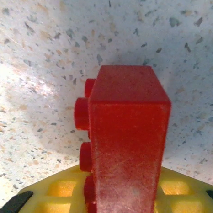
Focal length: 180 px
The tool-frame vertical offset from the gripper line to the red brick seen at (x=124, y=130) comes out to 1.8 inches up.
